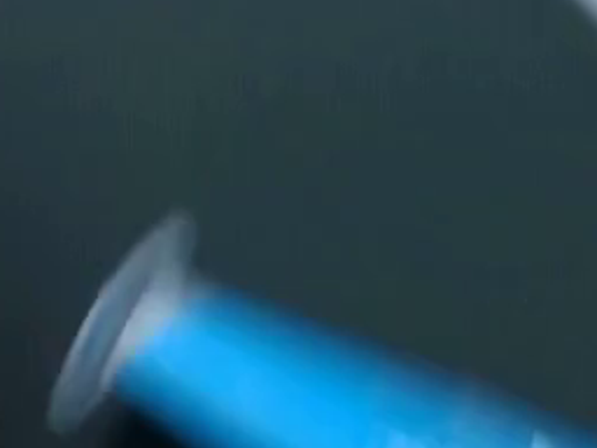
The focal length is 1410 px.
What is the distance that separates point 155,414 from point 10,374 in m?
0.04

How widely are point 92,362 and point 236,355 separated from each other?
49 mm

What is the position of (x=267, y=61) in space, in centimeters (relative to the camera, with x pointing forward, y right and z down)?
(45.8, -1.0, -5.2)

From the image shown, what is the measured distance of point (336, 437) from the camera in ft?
1.08

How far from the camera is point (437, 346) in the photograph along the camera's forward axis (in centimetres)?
40.3

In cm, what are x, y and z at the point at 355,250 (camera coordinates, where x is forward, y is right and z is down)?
(41.8, 1.7, 0.8)

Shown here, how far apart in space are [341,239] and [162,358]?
88 mm

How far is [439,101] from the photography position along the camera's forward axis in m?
0.46

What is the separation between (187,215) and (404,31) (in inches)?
4.52

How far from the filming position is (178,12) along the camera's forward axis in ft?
1.52

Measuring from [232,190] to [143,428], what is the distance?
3.37 inches

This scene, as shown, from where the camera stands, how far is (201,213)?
41.5cm

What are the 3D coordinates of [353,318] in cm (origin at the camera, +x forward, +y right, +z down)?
(40.3, 1.6, 2.7)

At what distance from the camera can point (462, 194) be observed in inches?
17.32

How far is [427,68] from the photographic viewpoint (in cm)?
47.2

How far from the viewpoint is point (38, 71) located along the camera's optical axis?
43.6 cm

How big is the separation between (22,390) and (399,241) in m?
0.12

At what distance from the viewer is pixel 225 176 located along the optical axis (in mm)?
425
